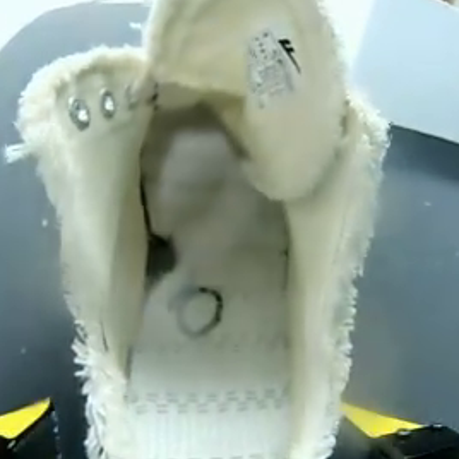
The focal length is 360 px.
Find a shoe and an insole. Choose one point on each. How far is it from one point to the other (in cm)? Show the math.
Shoe: at (196, 218), depth ~ 17.5 cm
Insole: at (226, 339), depth ~ 13.9 cm
Offset across the image ~ 5.5 cm
Depth offset = 17.5 - 13.9 = 3.6 cm
Distance = sqrt(offset across the image**2 + depth offset**2) = sqrt(5.5**2 + 3.6**2) = 6.6 cm
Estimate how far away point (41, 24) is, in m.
0.417
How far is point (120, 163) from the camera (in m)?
0.121
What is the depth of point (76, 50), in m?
0.336
